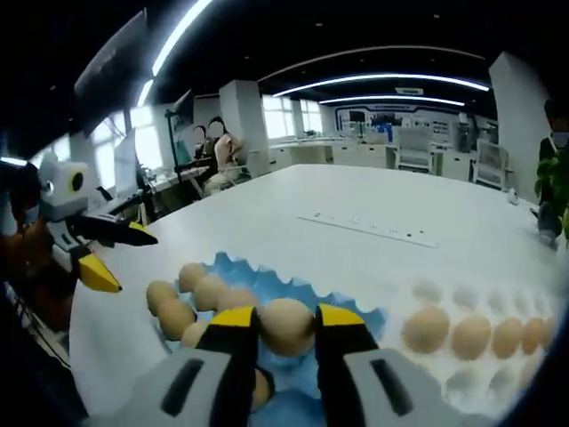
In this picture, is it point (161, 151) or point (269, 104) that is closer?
point (161, 151)

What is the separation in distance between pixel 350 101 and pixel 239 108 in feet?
14.699

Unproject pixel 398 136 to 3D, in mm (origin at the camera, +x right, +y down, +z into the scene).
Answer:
(1347, -1008, 1794)

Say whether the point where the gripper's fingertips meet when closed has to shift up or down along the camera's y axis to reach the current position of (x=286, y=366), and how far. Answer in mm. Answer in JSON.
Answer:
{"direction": "down", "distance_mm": 59}

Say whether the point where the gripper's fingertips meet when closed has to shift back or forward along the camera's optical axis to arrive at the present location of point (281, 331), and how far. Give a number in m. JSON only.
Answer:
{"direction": "back", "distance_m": 0.033}

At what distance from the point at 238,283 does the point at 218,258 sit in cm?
6.3

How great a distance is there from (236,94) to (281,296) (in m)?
4.444

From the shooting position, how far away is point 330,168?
890 millimetres

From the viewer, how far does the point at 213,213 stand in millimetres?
516

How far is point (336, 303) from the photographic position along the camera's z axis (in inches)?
6.41

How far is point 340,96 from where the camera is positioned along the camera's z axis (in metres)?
5.354

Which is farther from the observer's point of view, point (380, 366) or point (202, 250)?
point (202, 250)

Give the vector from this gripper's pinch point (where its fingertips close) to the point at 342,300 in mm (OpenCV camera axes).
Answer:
(42, 21, 34)

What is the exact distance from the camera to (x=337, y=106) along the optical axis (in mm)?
5929

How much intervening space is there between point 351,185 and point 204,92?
502.3 cm

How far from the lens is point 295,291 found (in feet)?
0.610

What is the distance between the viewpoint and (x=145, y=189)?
57.5 centimetres

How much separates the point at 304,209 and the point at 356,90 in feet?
22.154

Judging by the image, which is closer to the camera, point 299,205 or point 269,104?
point 299,205

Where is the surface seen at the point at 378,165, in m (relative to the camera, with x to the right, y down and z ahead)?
(1.184, -0.703, 2.147)

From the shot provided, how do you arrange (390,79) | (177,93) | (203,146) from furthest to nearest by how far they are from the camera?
(390,79) → (177,93) → (203,146)

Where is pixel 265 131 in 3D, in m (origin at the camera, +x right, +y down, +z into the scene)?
(-0.548, -2.245, 4.319)

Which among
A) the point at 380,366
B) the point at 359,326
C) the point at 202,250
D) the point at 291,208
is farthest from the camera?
the point at 291,208

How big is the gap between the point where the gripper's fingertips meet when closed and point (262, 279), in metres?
0.091

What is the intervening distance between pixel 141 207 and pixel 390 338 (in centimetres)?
211.8

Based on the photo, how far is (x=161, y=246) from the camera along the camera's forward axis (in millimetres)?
368

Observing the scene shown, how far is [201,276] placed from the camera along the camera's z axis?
0.200 m
